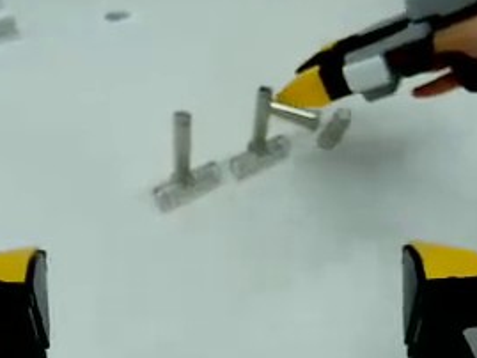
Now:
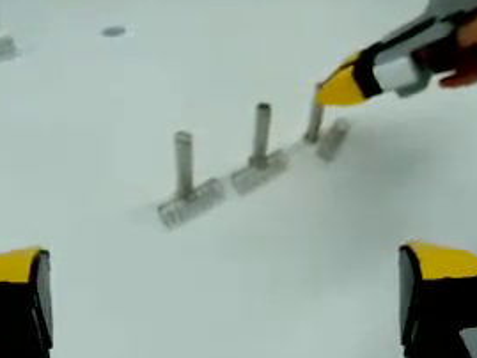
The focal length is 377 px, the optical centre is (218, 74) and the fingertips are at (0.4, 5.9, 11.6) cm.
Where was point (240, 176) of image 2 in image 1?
[238, 161]
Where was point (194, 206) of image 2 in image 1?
[191, 190]
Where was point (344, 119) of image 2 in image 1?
[345, 109]
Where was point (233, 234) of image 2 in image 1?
[230, 221]
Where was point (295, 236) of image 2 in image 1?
[293, 224]
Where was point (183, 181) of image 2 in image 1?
[180, 163]
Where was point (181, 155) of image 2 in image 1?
[179, 136]
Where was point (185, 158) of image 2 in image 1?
[183, 139]
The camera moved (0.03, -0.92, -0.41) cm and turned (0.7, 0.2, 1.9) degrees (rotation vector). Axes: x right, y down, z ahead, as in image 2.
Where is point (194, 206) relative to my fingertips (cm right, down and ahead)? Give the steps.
Same point in image 1: (191, 190)
Lens distortion: too large to triangulate
Depth by eye ≈ 26.7 cm
Right of the camera ≈ -1.8 cm
Down from the camera ≈ 9.8 cm
Offset = (right, down, depth) − fingertips = (-1.8, 9.8, 26.7) − (0.4, 5.9, 11.6) = (-2.2, 3.9, 15.1) cm
Between the fingers? no
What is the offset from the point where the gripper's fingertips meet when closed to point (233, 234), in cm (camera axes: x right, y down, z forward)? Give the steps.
Same point in image 1: (230, 221)
Lens distortion: too large to triangulate
Depth by eye ≈ 24.6 cm
Right of the camera ≈ 1.0 cm
Down from the camera ≈ 11.2 cm
Offset = (right, down, depth) − fingertips = (1.0, 11.2, 24.6) − (0.4, 5.9, 11.6) = (0.6, 5.3, 13.0) cm
Between the fingers? no
